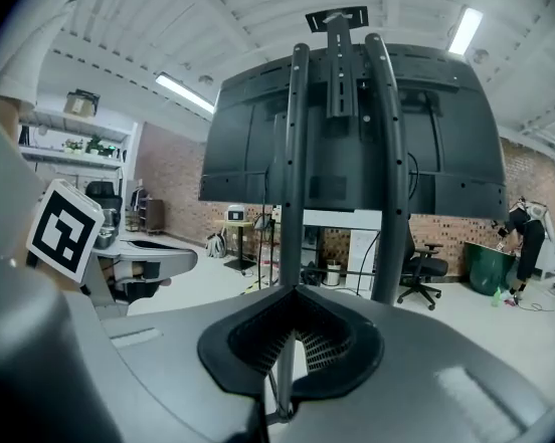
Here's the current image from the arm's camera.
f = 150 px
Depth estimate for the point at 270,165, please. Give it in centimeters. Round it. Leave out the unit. 45
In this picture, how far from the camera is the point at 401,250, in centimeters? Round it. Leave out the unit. 22
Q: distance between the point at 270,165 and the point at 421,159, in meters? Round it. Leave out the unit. 0.43
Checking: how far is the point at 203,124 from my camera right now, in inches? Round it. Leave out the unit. 111
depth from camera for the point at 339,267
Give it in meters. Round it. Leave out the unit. 1.75
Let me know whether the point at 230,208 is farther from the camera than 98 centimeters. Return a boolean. true
